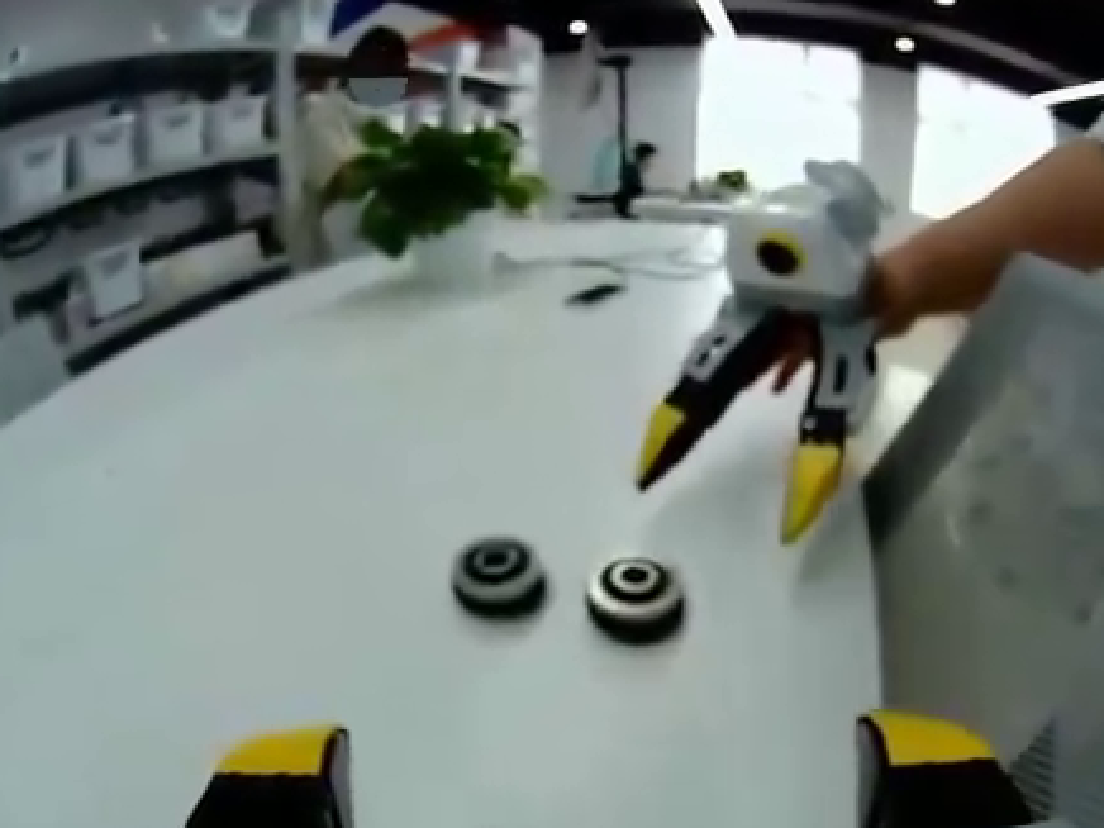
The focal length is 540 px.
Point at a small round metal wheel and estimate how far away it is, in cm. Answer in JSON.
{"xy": [631, 598], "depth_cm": 22.3}
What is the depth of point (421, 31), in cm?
274.9
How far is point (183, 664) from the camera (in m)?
0.194
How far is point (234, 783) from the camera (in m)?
0.071
